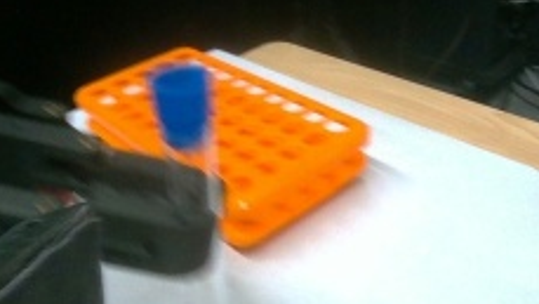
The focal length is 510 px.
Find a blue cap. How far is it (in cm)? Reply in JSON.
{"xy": [180, 83], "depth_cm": 12.9}
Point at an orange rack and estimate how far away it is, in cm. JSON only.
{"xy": [290, 156], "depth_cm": 34.7}
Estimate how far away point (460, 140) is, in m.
0.419
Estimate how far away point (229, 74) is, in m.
0.451
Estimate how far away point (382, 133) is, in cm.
43.8
